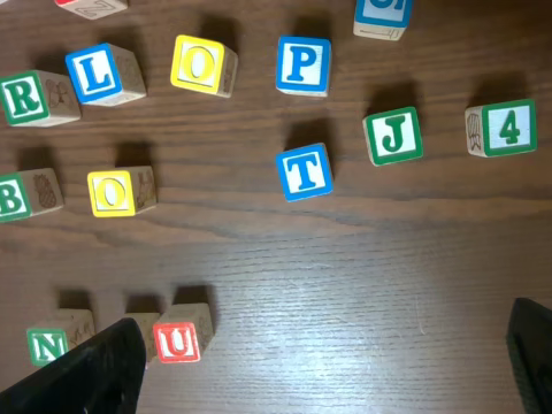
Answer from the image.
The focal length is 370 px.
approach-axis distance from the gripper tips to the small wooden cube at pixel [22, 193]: 6.0 in
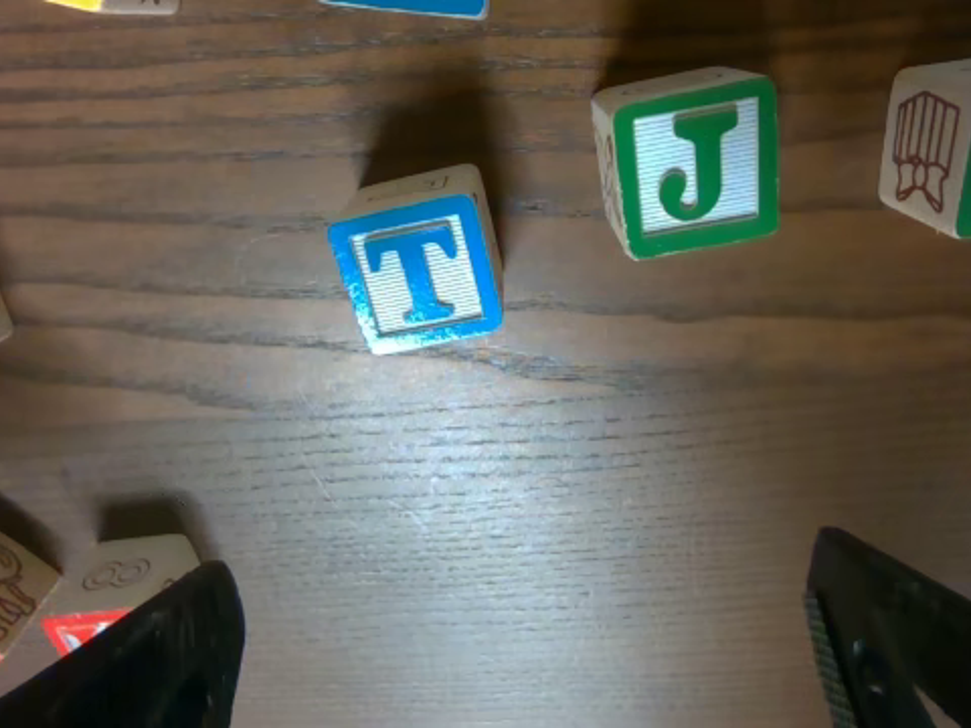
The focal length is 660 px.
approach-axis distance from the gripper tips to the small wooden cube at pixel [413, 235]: 2.2 in
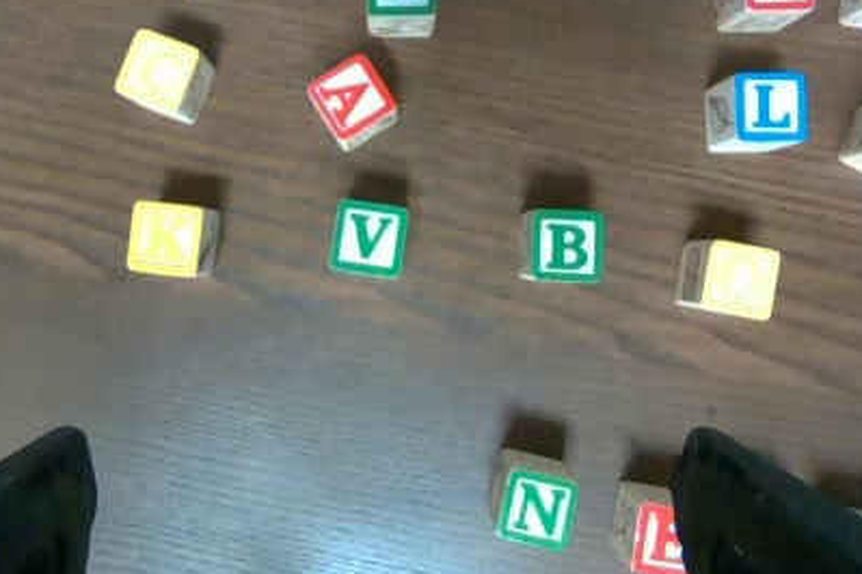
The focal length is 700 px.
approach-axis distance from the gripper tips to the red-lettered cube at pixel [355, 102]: 8.7 in
